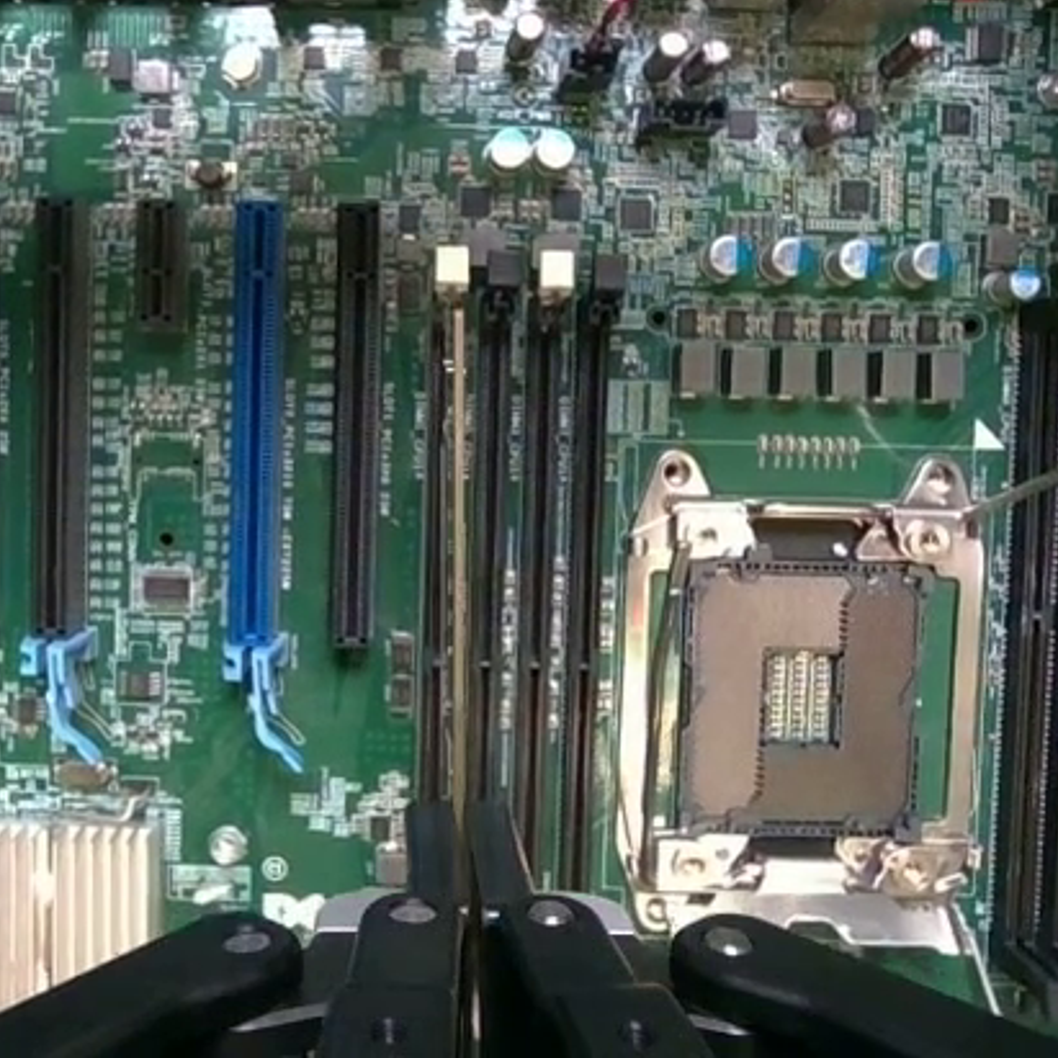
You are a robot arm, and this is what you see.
<question>If a cursor moved straight across the picture from left to right, would it pass the silver heatsink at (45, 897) before the processor chip at (801, 652)?</question>
<answer>Yes.</answer>
<question>To bring the silver heatsink into the middle of the view after focusing on the processor chip at (801, 652), should I tell the operator to pan right or left?</question>
<answer>Left.</answer>
<question>If the robot kept only the left half of the image, would the part of the motherboard at (279, 426) still be visible?</question>
<answer>Yes.</answer>
